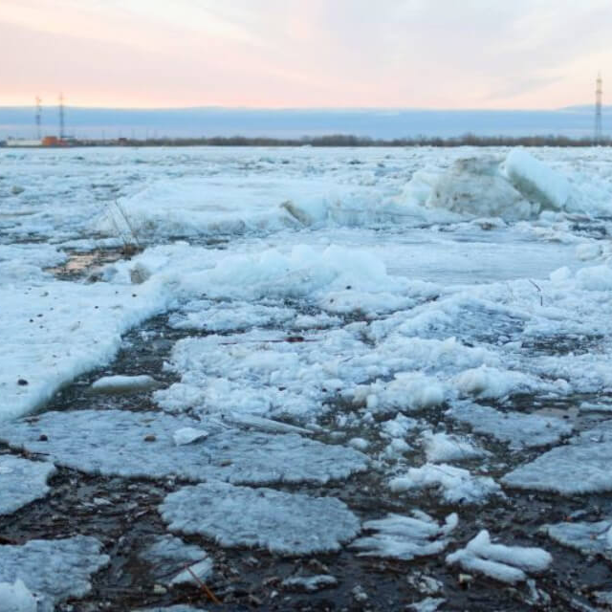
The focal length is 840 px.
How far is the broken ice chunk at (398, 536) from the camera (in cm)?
229.7
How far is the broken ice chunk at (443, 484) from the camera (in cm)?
263.5
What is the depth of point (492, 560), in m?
2.148
